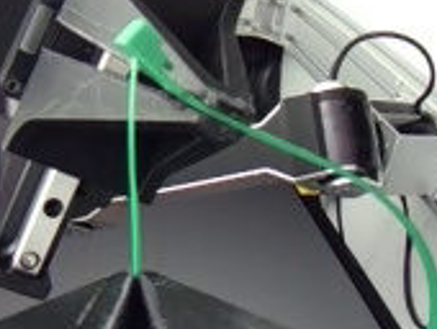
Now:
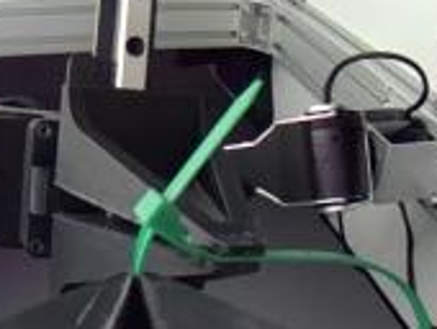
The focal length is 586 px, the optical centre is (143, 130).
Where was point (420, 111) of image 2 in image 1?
[428, 104]
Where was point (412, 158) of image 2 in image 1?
[419, 152]
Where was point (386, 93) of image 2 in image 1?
[397, 87]
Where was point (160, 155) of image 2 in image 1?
moved
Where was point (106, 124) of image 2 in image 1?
moved
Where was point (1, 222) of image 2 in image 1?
moved
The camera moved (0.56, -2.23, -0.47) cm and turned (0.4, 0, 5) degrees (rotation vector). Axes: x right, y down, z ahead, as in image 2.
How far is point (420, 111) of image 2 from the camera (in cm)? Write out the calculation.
Same point in image 1: (428, 104)
Lens distortion: too large to triangulate
Estimated depth ≈ 47.0 cm
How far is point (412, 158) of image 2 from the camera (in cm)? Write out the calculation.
Same point in image 1: (419, 152)
Lens distortion: too large to triangulate
Estimated depth ≈ 43.7 cm
